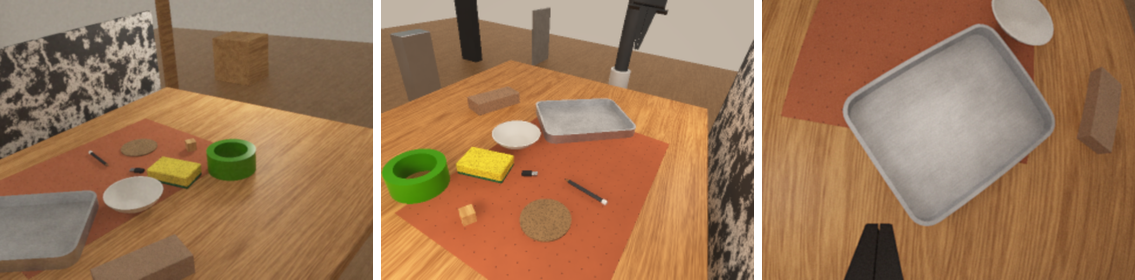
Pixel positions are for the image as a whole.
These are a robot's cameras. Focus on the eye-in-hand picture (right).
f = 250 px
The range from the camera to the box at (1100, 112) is 39.3 centimeters.
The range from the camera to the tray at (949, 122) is 35.7 centimeters.
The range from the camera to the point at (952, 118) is 35.9 centimeters.
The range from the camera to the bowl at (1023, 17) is 42.0 centimeters.
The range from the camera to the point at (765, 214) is 27.9 centimeters.
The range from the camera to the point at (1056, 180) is 39.4 centimeters.
